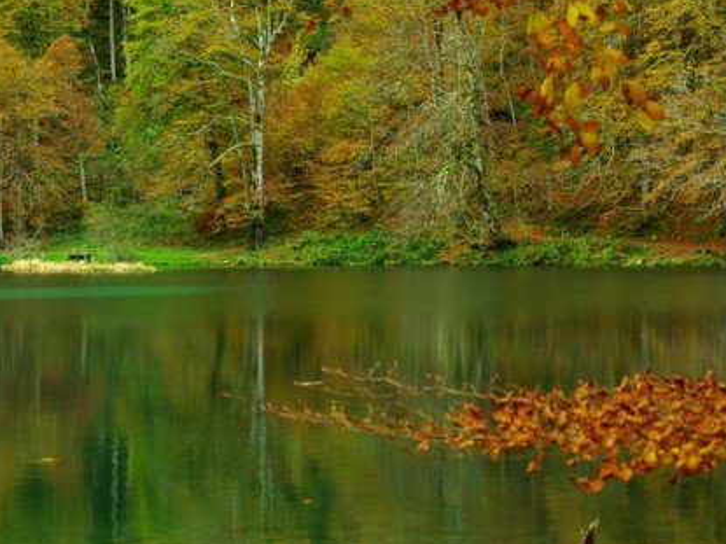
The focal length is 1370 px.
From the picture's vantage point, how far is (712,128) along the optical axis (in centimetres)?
4011

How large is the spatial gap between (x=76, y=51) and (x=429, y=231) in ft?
92.2

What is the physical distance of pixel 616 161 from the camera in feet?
155

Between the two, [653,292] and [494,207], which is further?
[494,207]

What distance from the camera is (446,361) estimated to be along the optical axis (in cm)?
1941

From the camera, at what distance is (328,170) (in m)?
53.1

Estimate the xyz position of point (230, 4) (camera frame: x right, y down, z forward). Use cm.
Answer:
(-542, -1091, 5560)

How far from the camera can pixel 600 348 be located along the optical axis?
2024cm

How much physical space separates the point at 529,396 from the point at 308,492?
4.75 metres

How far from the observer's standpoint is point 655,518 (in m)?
10.3

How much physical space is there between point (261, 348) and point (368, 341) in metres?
1.86

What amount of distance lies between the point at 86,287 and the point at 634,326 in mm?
20477

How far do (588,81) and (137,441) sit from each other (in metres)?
8.77

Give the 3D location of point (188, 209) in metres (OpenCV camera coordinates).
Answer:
(-7.16, -2.58, 55.76)

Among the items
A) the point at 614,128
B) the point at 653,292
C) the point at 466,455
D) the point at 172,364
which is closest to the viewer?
the point at 466,455

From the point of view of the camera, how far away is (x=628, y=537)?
971cm

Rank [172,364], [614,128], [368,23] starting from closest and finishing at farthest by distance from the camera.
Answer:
[172,364], [614,128], [368,23]

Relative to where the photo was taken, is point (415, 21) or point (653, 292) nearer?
point (653, 292)

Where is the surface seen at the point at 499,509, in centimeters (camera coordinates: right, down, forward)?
(105, 184, 1070)

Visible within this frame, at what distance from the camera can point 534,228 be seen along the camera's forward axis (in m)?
48.3

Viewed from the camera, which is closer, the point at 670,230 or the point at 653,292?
the point at 653,292

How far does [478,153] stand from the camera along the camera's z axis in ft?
147

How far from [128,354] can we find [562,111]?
16.3 meters
